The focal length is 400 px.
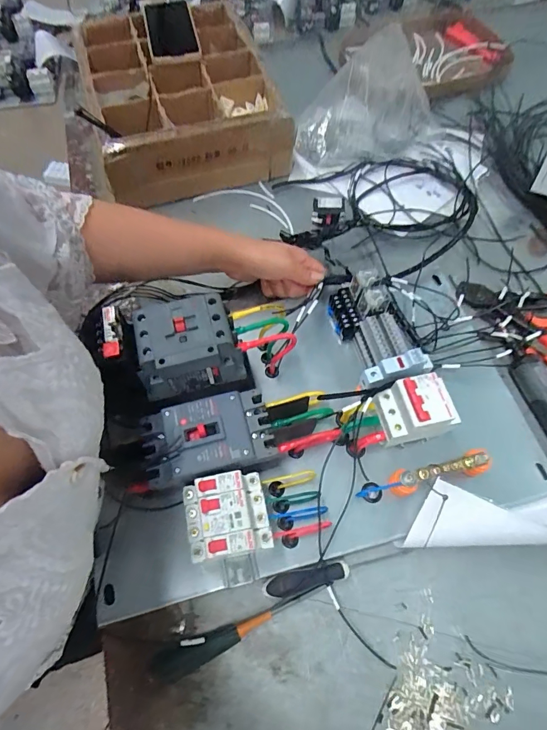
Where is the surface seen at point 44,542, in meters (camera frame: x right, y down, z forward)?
(-0.128, 0.100, 0.216)

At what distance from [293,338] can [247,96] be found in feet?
1.410

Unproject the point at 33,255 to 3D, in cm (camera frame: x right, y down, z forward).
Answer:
(-18.1, -8.1, 30.5)

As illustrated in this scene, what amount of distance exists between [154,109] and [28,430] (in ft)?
1.819

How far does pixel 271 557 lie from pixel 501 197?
628 mm

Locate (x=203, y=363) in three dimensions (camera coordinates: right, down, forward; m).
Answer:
(-0.068, 0.000, 0.390)

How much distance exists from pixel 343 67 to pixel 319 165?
0.214 m

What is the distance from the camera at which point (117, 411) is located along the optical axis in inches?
17.59

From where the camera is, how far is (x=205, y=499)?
362 millimetres

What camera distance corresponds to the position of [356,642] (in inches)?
14.88

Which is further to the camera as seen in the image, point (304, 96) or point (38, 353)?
point (304, 96)

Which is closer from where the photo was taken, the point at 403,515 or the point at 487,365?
the point at 403,515

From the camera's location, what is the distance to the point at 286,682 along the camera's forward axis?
36.4 cm

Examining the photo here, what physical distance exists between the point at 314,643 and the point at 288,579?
65mm

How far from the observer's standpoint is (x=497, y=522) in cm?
37.8

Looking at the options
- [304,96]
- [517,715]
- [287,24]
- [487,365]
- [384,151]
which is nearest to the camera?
[517,715]

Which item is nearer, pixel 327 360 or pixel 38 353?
pixel 38 353

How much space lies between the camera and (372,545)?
1.362 ft

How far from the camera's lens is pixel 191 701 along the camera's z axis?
35.7 centimetres

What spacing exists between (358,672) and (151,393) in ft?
1.117

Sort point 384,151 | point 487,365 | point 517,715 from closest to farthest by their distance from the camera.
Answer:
point 517,715, point 487,365, point 384,151

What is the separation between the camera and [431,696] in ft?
1.178

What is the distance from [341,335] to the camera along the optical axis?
1.716 feet
